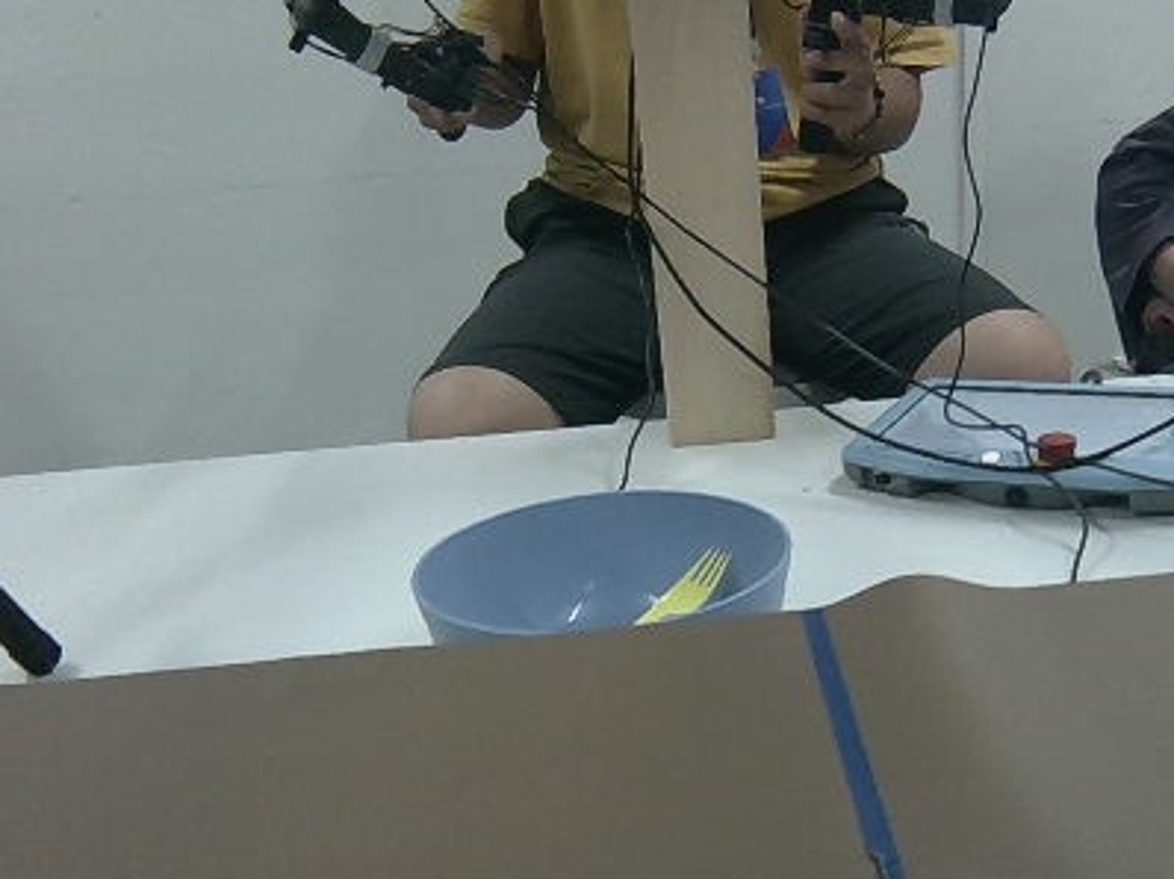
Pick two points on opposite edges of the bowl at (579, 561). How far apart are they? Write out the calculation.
Real size ≈ 19.6 cm
Edge pixels: (414, 579), (789, 543)
Apparent size = √((789 − 414)² + (579 − 543)²) = 377 px
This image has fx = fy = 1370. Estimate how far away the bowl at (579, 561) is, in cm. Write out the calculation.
Distance = focal length × real size / apparent size = 1370 × 19.6 / 377 = 71.2 cm
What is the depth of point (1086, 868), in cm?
43.2
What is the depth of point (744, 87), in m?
1.093
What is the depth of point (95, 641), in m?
0.892
